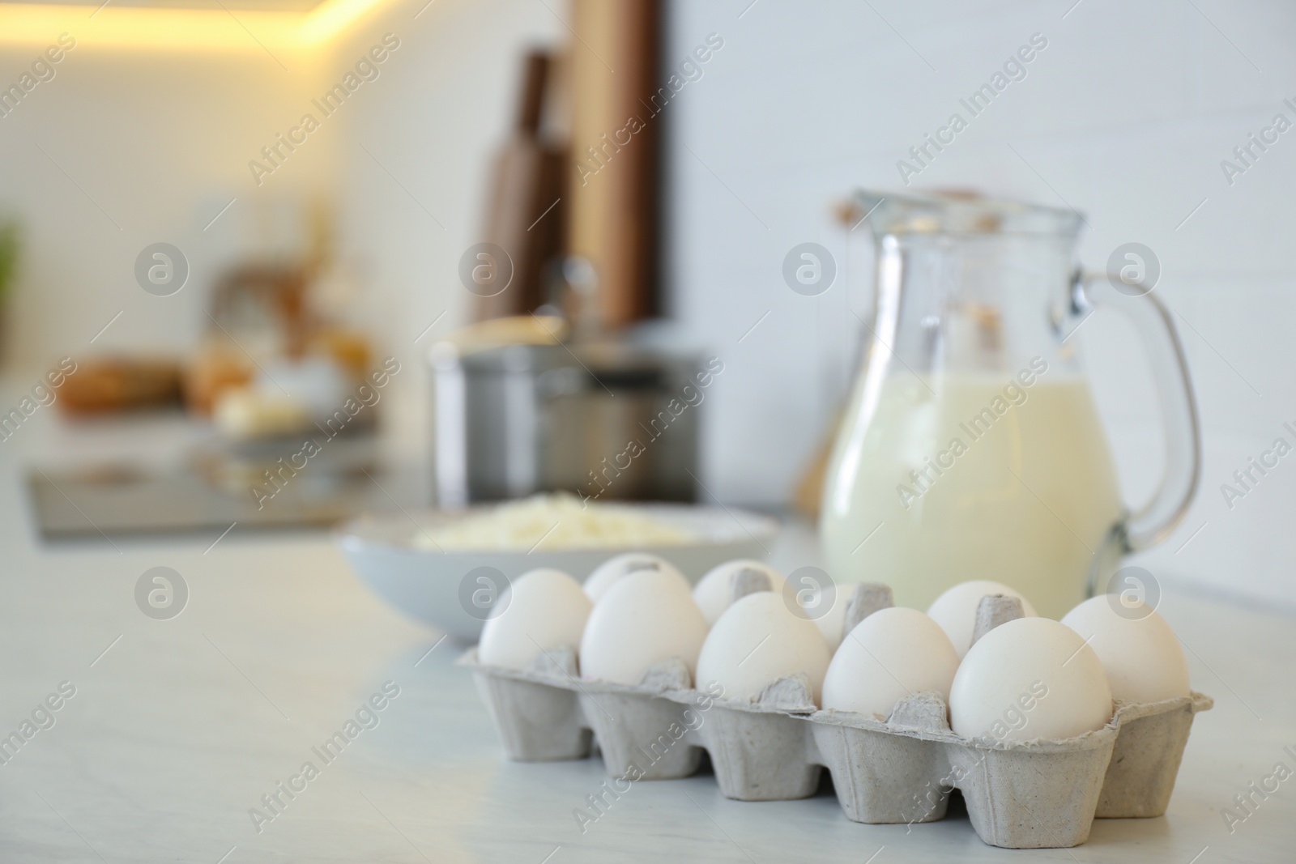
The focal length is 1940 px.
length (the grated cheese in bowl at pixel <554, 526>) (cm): 14.6
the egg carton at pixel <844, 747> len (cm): 25.4
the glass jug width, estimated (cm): 17.2
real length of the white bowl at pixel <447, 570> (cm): 20.7
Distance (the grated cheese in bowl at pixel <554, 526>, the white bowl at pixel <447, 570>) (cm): 8.3
